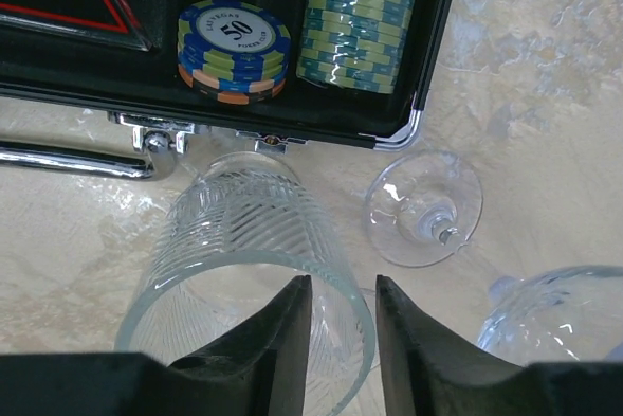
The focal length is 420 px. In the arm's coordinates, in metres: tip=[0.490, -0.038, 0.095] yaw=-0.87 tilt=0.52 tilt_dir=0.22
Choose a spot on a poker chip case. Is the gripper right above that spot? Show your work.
Poker chip case: at (76, 69)
Where the gripper would land: (306, 211)
Gap right in the picture ~ -0.081 m
Gap up in the picture ~ 0.073 m
Picture right, in the arm's axes = (cos(yaw), sin(yaw)) = (cos(-0.87), sin(-0.87)) = (0.645, -0.764)
Picture up, in the arm's axes = (-sin(yaw), cos(yaw)) = (0.764, 0.645)
Move = gap right * picture right + gap up * picture up = -0.081 * (0.645, -0.764) + 0.073 * (0.764, 0.645) = (0.004, 0.109) m
New position = tip + move = (0.490, -0.038) + (0.004, 0.109) = (0.494, 0.071) m
Distance to move = sqrt(0.004**2 + 0.109**2) = 0.109 m
Lined up (within 0.02 m)? 0.109 >= 0.02, so no
